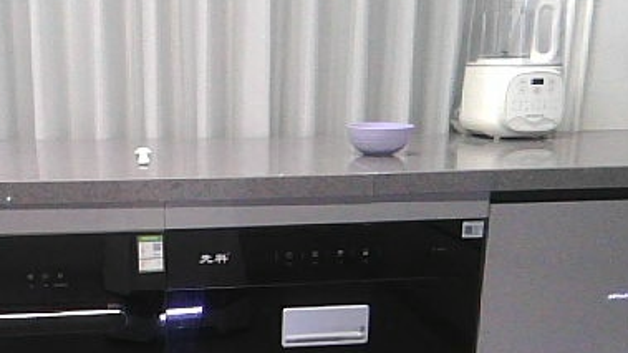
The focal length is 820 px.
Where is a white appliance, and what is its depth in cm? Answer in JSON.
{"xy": [512, 77], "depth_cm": 182.1}
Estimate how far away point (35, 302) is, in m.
1.395
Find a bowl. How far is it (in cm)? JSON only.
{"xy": [373, 138], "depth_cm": 158.6}
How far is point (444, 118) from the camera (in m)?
2.055
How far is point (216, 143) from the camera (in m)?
1.829
